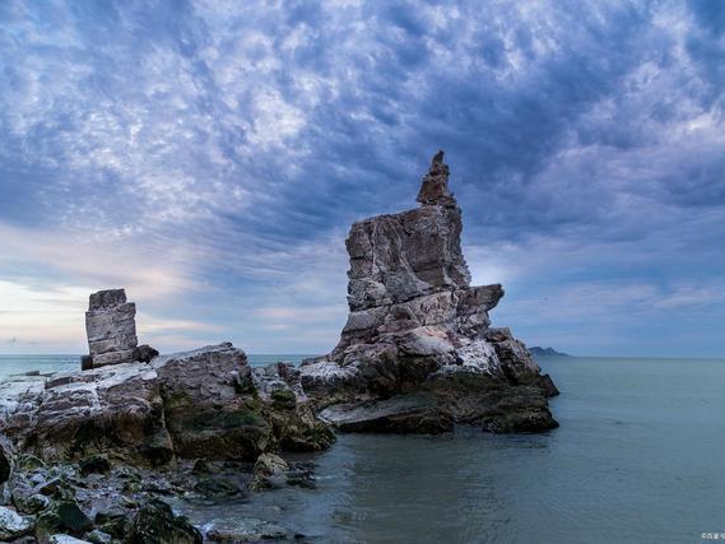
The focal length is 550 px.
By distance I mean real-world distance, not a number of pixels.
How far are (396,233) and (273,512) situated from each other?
35.1 meters

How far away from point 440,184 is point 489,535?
1544 inches

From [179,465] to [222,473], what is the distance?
1.58m

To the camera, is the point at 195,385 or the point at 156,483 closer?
the point at 156,483

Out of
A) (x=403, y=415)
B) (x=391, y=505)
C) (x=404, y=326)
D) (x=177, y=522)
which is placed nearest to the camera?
(x=177, y=522)

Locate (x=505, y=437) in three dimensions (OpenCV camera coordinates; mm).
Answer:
(7500, 8710, 29062)

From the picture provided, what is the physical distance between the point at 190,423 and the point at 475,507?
35.5 feet

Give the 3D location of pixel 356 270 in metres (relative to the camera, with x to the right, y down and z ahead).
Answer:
(-0.55, -0.09, 47.87)

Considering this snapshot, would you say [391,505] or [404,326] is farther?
[404,326]

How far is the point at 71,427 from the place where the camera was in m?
17.7

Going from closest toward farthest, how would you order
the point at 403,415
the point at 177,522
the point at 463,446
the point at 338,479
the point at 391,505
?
the point at 177,522 → the point at 391,505 → the point at 338,479 → the point at 463,446 → the point at 403,415

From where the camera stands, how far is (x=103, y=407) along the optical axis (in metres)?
18.3

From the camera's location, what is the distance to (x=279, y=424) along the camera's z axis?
23596mm

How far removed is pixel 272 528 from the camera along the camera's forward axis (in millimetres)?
12894

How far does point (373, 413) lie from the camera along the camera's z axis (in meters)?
32.7

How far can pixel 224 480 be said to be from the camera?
1715 centimetres

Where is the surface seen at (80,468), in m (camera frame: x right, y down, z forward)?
(-8.32, 5.80, 16.19)

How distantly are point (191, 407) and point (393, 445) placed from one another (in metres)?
10.6

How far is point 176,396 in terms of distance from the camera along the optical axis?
2093cm

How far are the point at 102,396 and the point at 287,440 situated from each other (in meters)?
8.24

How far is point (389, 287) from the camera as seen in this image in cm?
4622

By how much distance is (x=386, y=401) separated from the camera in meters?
34.5

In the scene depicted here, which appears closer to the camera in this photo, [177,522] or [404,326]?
[177,522]
